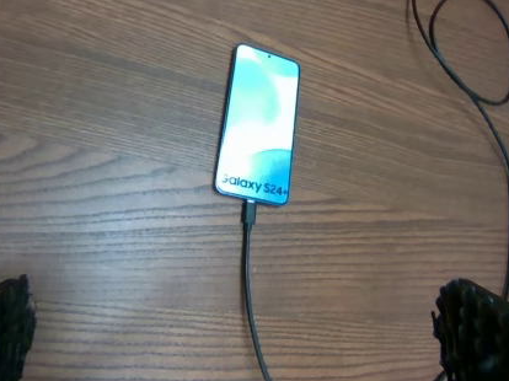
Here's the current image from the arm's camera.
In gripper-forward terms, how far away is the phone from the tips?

Around 298 millimeters forward.

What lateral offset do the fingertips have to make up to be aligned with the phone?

My estimate is 36 millimeters to the right.

